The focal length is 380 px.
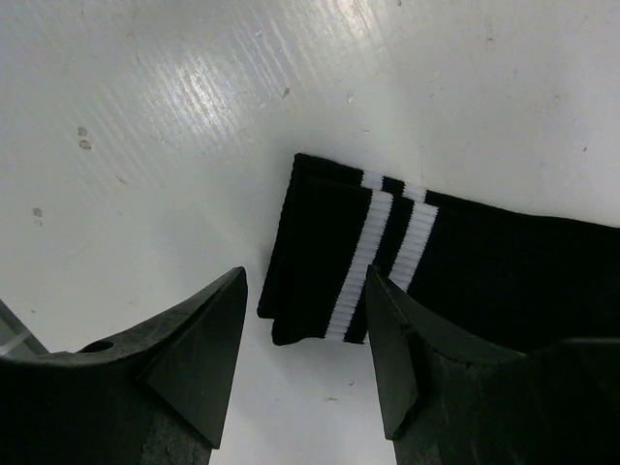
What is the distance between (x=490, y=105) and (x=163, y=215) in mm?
140

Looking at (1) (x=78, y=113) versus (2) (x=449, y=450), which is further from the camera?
(1) (x=78, y=113)

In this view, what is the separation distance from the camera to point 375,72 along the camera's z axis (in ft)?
0.465

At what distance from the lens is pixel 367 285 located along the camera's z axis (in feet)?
0.469

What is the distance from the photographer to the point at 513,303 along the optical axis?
17.3 cm

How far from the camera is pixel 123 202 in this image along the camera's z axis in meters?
0.160

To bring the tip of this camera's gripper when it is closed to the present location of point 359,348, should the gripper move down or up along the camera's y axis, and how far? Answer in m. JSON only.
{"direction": "down", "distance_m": 0.038}

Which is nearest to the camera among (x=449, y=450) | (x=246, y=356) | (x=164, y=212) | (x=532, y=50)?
(x=449, y=450)

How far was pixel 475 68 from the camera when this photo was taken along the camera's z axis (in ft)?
0.463

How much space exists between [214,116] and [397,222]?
0.084m

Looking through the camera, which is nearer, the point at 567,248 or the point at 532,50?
the point at 532,50

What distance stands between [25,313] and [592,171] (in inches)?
10.23

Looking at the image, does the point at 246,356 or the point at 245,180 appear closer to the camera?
the point at 245,180

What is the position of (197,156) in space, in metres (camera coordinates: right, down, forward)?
(-0.049, -0.030, 0.153)

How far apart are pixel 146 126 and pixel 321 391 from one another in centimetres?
14.8

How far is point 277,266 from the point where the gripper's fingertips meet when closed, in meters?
0.021

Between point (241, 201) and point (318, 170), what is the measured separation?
0.035 metres

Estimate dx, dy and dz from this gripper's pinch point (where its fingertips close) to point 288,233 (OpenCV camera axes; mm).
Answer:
(-7, -17, 12)

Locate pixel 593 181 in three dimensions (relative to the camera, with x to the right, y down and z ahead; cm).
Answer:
(11.3, -2.0, 15.5)

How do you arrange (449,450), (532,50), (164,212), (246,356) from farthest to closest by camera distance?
(246,356) → (164,212) → (532,50) → (449,450)

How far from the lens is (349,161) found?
0.503 ft

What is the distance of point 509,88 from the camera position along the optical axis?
143 millimetres

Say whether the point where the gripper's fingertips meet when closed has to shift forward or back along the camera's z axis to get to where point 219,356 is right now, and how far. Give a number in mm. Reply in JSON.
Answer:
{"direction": "back", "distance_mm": 39}

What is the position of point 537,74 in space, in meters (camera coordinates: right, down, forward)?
(0.082, -0.059, 0.142)

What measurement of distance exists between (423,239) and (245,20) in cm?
10.9

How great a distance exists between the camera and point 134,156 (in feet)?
0.502

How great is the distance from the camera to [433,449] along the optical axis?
0.228 ft
